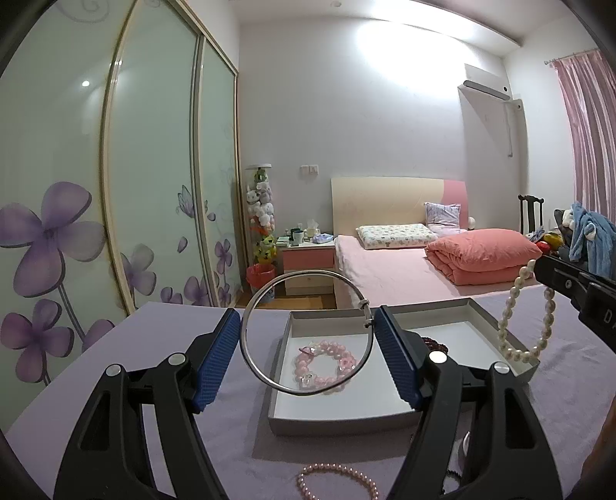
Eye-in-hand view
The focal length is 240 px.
<question>What is the true 3D distance from the spot at <197, 213> to the spot at <239, 290> (cm)? Just the number.</question>
<answer>94</answer>
<question>What is the true 3D distance from the spot at <432, 212> to the spot at <305, 373> (cm)? Just the number.</question>
<answer>220</answer>
<question>What is the true 3D distance from the spot at <278, 223> to the spot at <274, 298> (cm)? Just the number.</question>
<answer>72</answer>
<question>Would you say the spot at <303, 209> lies more than 90cm from where the camera is? Return a boolean.</question>
<answer>true</answer>
